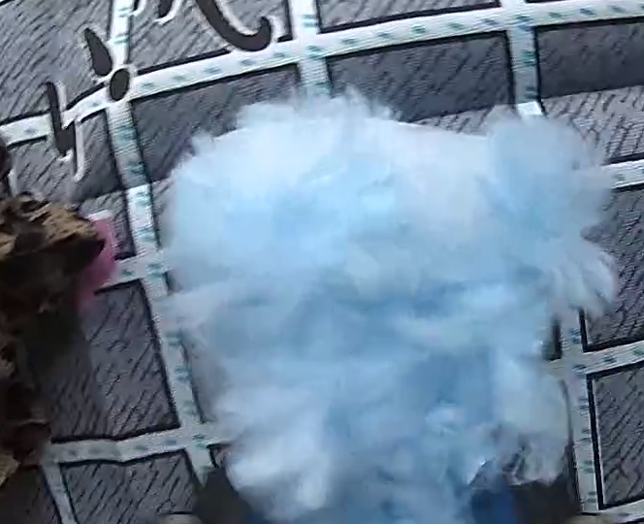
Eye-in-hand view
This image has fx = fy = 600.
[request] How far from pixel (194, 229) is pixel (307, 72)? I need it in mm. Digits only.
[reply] 44
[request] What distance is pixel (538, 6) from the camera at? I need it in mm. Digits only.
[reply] 112
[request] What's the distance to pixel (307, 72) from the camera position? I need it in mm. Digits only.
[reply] 119
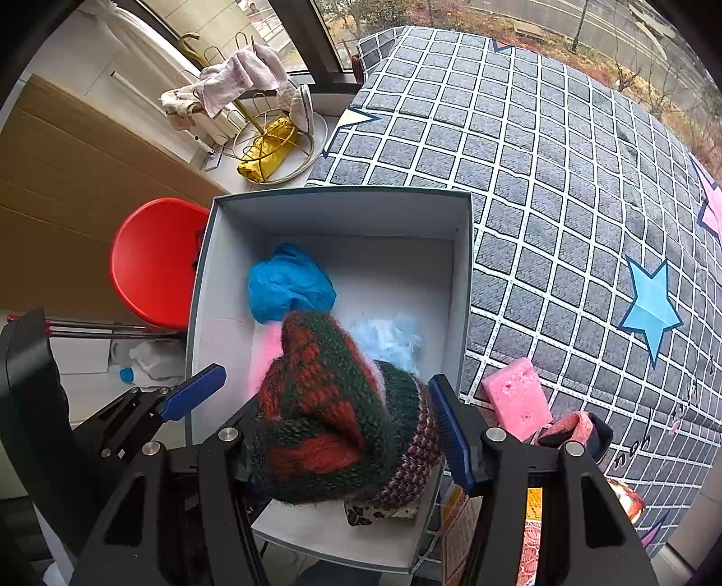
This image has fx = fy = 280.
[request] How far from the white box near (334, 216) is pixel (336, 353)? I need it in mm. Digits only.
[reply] 179
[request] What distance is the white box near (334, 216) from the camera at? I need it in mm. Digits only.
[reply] 223
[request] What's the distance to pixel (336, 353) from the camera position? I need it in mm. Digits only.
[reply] 68
